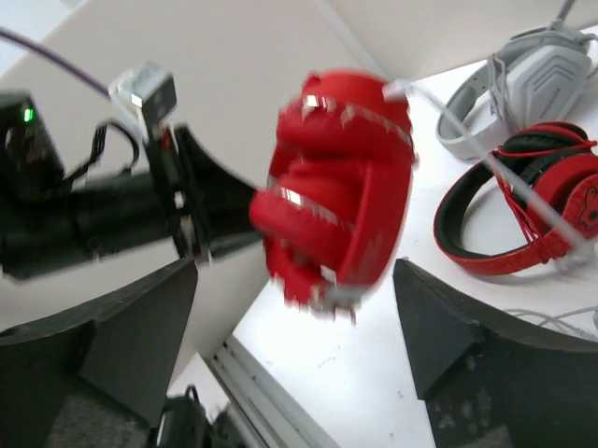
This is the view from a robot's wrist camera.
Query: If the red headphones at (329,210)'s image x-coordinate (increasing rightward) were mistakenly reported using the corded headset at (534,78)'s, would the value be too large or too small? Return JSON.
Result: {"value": "too large"}
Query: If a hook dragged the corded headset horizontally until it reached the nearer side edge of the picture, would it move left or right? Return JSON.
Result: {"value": "right"}
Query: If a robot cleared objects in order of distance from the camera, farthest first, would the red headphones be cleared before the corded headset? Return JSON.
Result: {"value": "no"}
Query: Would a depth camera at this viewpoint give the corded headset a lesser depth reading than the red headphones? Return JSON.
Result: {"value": "no"}
